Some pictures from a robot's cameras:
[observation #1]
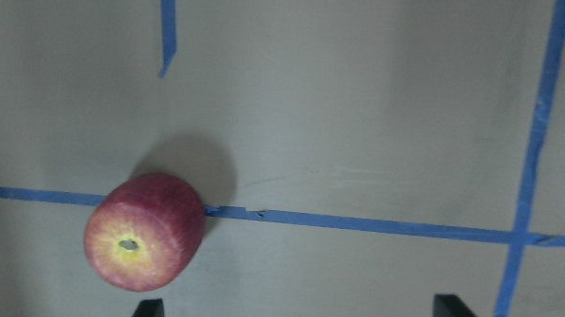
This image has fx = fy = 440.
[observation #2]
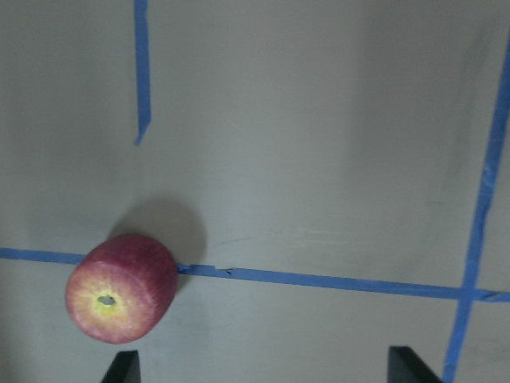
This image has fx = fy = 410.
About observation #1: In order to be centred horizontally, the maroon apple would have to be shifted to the right.
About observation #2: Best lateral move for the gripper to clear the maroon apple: right.
